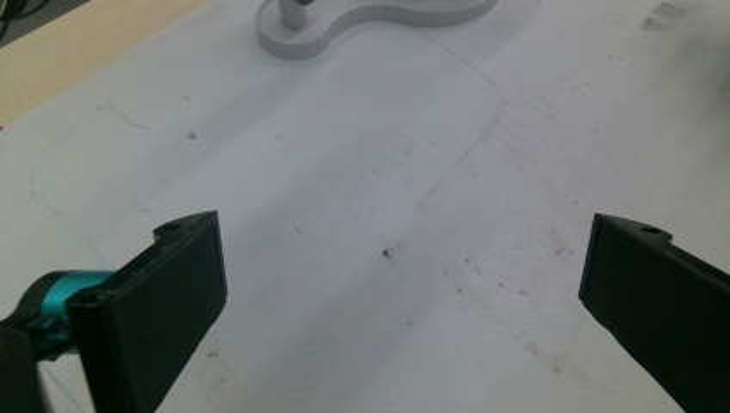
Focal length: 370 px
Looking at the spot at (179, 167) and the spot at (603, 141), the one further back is the spot at (603, 141).
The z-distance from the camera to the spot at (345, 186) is twenty-five centimetres.
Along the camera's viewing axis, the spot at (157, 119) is twenty-six centimetres out.
